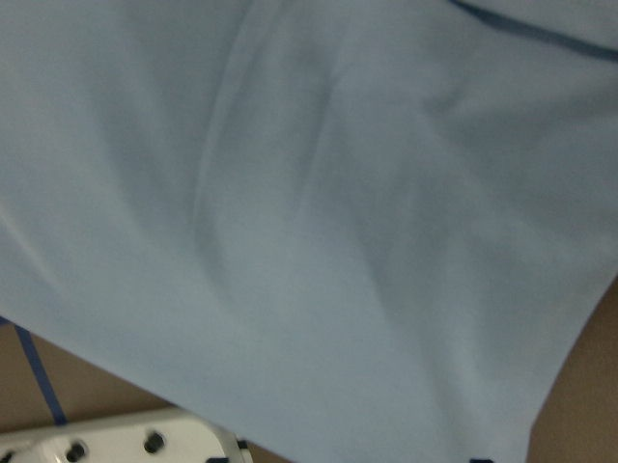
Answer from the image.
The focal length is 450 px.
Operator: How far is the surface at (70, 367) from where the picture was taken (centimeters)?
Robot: 28.9 centimetres.
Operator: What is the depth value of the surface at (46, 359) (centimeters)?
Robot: 29.3 centimetres.
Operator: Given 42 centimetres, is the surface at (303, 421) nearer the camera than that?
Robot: Yes.
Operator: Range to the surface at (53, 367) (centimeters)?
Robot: 29.3 centimetres.
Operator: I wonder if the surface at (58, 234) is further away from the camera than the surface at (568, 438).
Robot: Yes.
